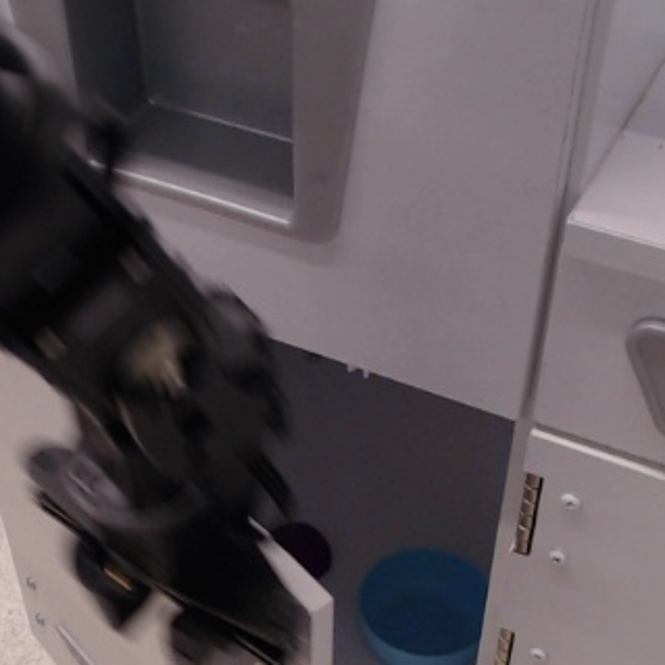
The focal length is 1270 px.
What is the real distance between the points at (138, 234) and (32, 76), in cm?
4.1
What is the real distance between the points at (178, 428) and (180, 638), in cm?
11.3
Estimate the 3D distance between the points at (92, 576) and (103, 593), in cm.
0.9
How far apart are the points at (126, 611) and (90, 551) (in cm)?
4.1
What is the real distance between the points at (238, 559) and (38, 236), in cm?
15.8
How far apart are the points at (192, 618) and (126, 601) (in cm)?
4.8
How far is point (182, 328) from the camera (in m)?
0.269
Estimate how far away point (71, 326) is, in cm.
24.7
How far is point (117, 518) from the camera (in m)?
0.325
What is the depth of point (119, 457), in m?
0.309
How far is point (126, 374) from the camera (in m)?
0.268
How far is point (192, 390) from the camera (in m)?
0.280
